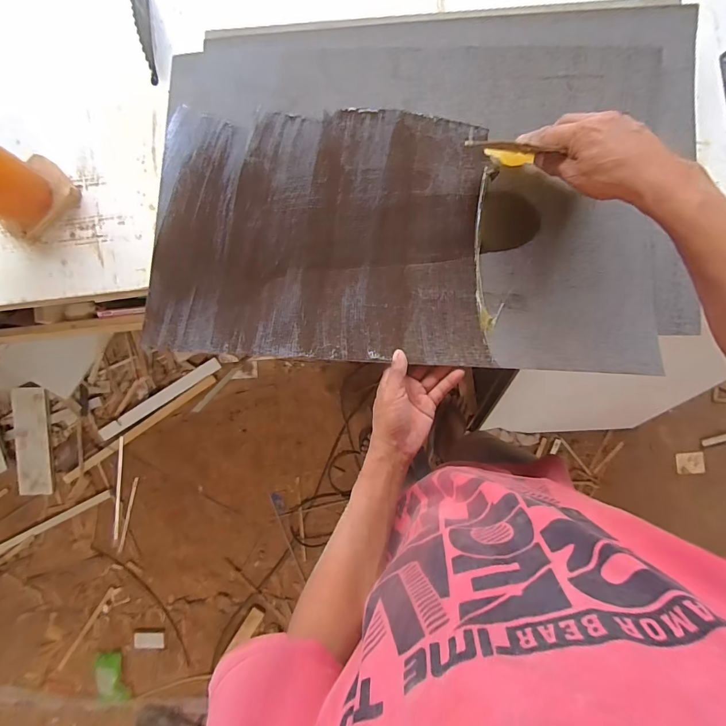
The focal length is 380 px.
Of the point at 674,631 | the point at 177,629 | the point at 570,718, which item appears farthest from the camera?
the point at 177,629

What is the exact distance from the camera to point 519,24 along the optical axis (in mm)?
472

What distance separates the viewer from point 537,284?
45.8 centimetres

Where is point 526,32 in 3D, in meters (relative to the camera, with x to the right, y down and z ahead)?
(0.202, -0.409, 0.469)

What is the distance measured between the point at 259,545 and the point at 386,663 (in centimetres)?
121.8

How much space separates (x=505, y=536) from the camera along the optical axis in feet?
1.009

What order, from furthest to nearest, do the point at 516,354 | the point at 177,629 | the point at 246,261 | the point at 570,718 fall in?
1. the point at 177,629
2. the point at 246,261
3. the point at 516,354
4. the point at 570,718

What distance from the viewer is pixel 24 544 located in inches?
51.47

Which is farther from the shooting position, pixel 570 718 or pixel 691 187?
pixel 691 187

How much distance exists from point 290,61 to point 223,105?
103 millimetres

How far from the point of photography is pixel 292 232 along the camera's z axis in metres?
0.484

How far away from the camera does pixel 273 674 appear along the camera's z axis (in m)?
0.293

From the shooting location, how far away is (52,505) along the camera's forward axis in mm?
1317

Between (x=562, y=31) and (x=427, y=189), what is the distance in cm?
25.1

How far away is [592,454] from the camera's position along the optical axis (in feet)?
4.183

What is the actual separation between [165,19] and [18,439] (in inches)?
55.73

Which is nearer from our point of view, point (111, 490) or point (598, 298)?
point (598, 298)

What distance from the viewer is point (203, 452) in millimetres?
1296

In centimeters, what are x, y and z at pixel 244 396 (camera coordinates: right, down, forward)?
(-40.8, 11.3, 130.2)

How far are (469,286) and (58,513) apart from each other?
5.272 ft

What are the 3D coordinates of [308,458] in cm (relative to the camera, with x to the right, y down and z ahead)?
(-19.0, 33.0, 131.4)

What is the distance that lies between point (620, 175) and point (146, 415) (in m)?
1.411

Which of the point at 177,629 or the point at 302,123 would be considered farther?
the point at 177,629
